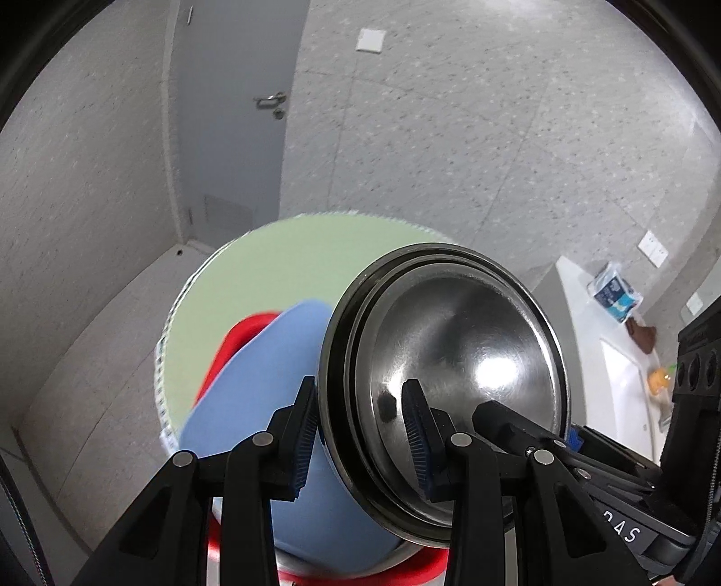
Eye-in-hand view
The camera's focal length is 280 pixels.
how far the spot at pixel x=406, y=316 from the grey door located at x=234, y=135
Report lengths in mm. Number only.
1204
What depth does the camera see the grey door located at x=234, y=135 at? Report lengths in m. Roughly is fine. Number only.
0.92
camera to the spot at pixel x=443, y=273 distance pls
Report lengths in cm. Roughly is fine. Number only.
15
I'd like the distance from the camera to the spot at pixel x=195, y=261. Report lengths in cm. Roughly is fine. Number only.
163
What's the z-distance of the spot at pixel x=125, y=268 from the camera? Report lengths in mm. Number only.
1264
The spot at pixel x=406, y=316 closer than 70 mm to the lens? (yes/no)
no
